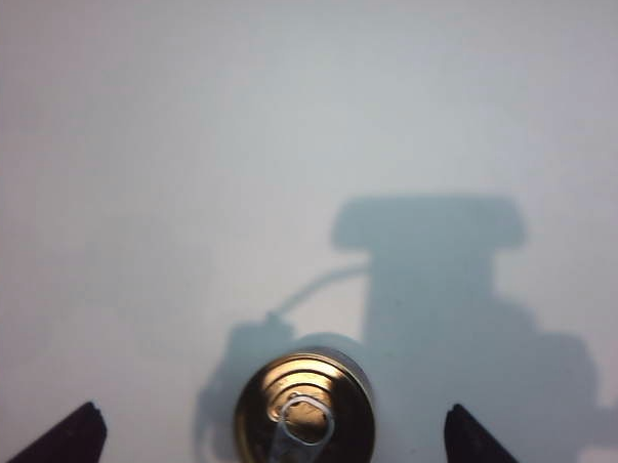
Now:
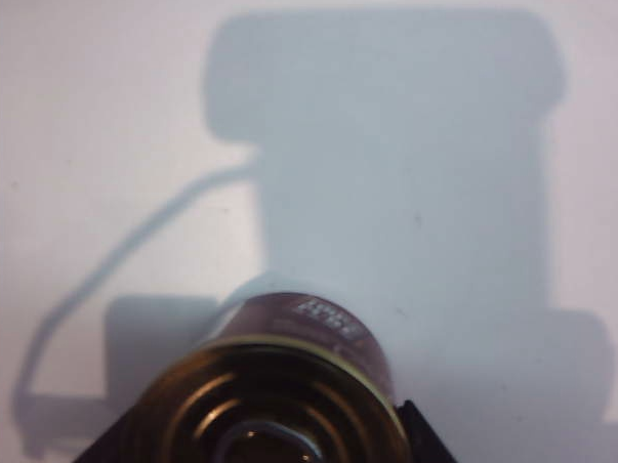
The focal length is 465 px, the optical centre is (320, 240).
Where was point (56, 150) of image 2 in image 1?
[206, 268]
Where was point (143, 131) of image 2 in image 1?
[251, 260]
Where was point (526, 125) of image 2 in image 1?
[442, 261]
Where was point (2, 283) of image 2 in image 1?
[165, 338]
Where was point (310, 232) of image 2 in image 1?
[332, 313]
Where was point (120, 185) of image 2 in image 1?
[236, 287]
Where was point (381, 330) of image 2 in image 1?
[370, 370]
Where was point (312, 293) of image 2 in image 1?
[332, 347]
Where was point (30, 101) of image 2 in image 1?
[196, 244]
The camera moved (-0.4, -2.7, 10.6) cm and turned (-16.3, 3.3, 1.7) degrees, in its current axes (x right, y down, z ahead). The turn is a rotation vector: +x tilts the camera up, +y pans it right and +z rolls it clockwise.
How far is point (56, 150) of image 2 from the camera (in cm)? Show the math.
Same point in image 1: (206, 268)
Lens distortion: small
Without the rotation = (206, 268) rotated by (16.3, -3.3, -1.7) degrees = (173, 137)
Parallax in x = 173 - 56 = 117 px
Pixels from centre = 173 - 320 = -147 px
Depth = (focal length · move right - pixels from centre · move ahead) / parallax = (465 · (-0.4) - (-147) · 10.6) / 117 = (-186 - (-1558.2)) / 117 = 1372.2 / 117 = 11.7 cm
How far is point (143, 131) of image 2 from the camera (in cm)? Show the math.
Same point in image 1: (251, 260)
Lens distortion: small
Without the rotation = (251, 260) rotated by (16.3, -3.3, -1.7) degrees = (219, 128)
Parallax in x = 219 - 143 = 76 px
Pixels from centre = 219 - 320 = -101 px
Depth = (focal length · move right - pixels from centre · move ahead) / parallax = (465 · (-0.4) - (-101) · 10.6) / 76 = (-186 - (-1070.6)) / 76 = 884.6 / 76 = 11.6 cm
